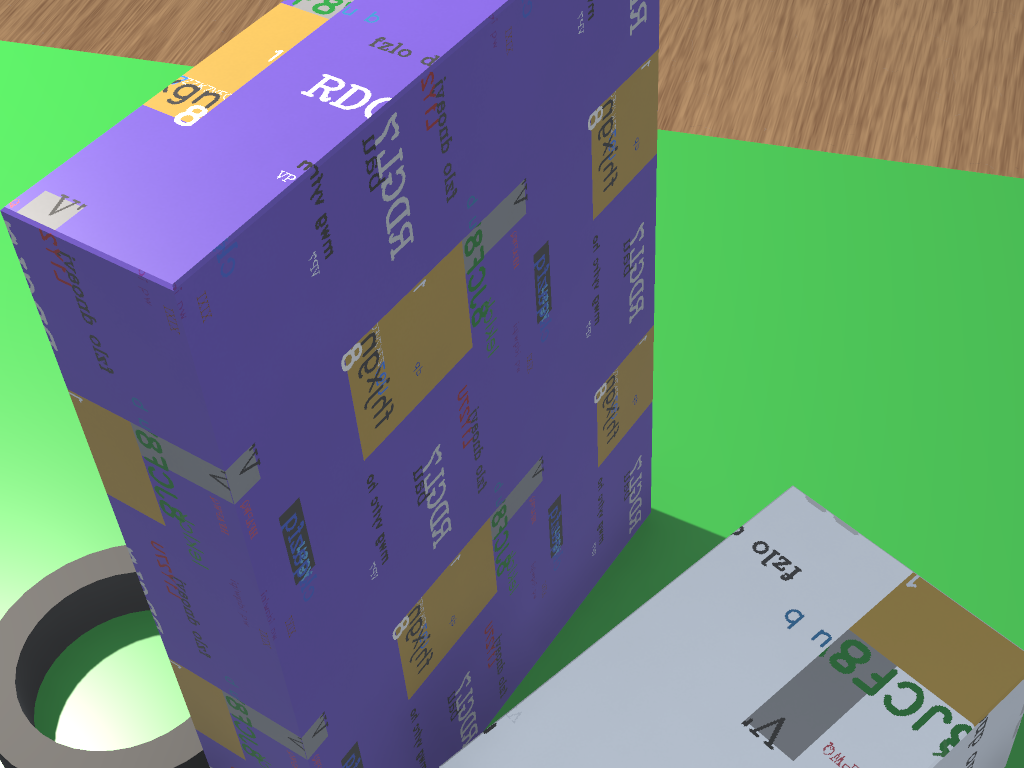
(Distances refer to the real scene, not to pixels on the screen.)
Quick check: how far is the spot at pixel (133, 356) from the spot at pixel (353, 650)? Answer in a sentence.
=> They're about 13.3 cm apart.
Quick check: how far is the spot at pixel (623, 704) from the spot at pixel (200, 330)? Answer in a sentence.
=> They're about 21.5 cm apart.
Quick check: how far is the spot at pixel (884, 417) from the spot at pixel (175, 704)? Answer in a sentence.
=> They're about 30.8 cm apart.
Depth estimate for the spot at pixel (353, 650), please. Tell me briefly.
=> Around 43.0 cm.
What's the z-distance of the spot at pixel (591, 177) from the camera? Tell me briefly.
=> Somewhere near 44.6 cm.
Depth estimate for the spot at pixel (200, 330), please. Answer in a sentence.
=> The spot at pixel (200, 330) sits about 31.6 cm away.
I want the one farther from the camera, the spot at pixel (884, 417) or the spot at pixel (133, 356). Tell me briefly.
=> Probably the spot at pixel (884, 417).
